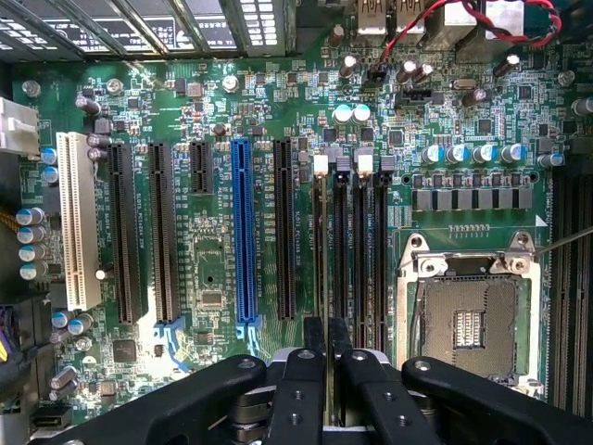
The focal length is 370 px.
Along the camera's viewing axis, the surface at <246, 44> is 17 cm out.
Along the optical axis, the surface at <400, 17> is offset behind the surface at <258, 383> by 7 cm.
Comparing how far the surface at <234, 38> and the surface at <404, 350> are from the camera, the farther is the surface at <404, 350>.
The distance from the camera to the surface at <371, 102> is 19 cm.
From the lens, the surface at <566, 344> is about 19 cm away.
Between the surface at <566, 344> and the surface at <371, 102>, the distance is 17 cm.
